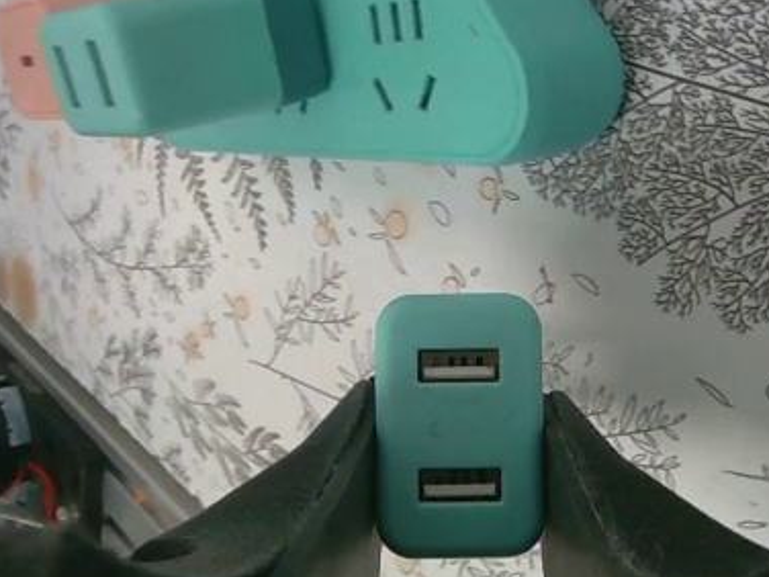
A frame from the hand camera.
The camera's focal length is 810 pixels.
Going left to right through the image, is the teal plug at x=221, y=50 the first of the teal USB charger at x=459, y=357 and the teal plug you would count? yes
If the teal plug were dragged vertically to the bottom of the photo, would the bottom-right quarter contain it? no
